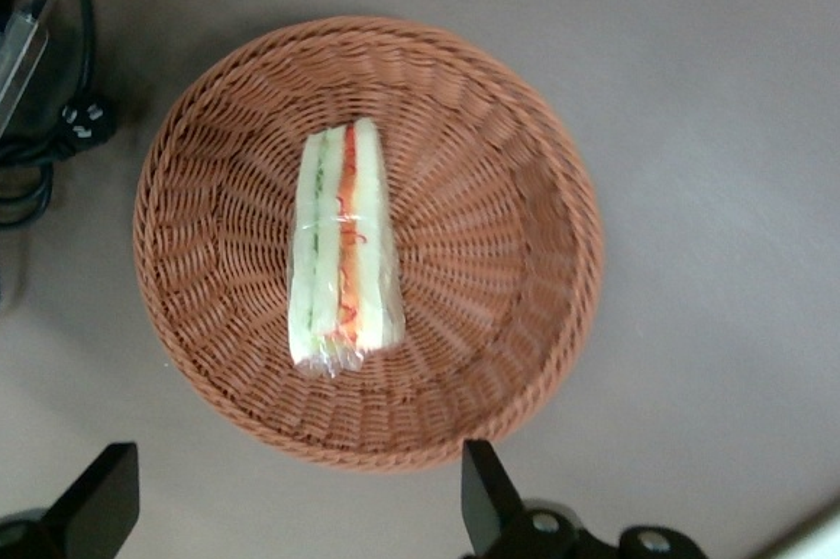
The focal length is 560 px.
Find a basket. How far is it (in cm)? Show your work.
Location: (497, 226)
Opposite edges: (161, 337), (573, 149)
Size in the image = sqrt((573 - 161)^2 + (337 - 149)^2) = 453 px
Physical size: about 28.8 cm
Distance from the camera = focal length * physical size / size in the image = 560 * 28.8 / 453 = 35.6 cm
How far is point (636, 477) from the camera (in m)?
0.42
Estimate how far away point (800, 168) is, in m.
0.35
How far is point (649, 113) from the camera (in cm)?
35.5
